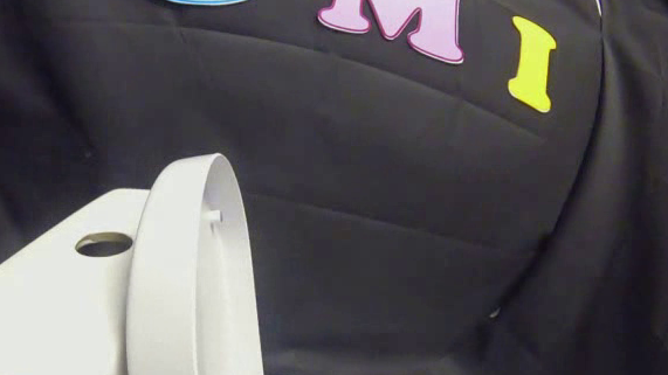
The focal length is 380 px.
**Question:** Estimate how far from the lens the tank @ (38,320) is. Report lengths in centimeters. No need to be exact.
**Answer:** 15

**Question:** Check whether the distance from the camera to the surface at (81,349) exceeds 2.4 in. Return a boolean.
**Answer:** true

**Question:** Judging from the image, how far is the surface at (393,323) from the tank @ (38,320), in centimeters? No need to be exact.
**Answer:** 105

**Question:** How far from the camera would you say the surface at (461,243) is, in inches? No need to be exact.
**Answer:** 40

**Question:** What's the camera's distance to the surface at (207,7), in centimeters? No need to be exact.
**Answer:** 72

